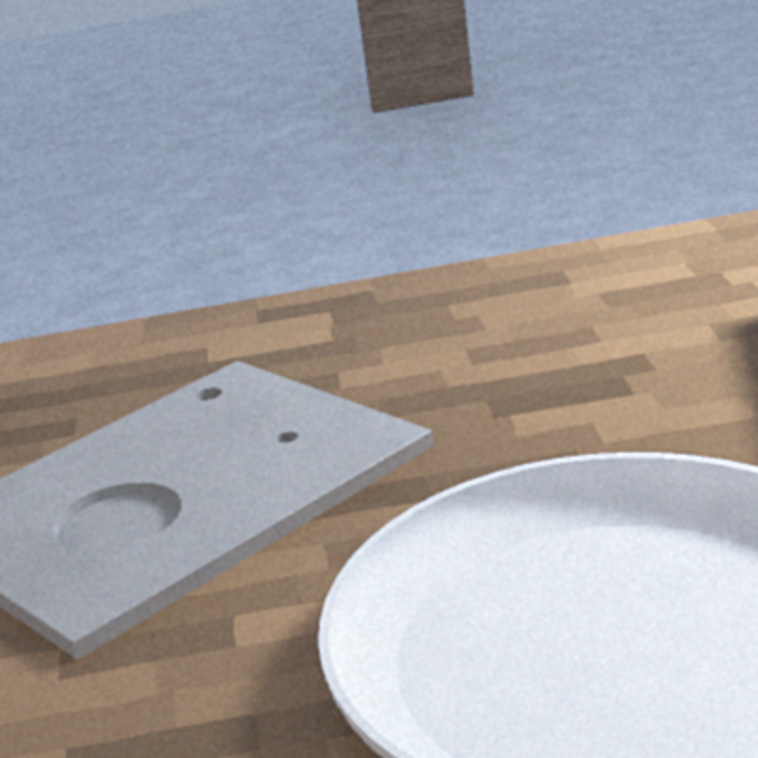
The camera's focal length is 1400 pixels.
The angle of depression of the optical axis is 26°.
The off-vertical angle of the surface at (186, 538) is 90°.
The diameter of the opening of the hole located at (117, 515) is 2 inches.
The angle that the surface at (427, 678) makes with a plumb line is 90°.
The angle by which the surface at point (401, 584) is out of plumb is 64°.
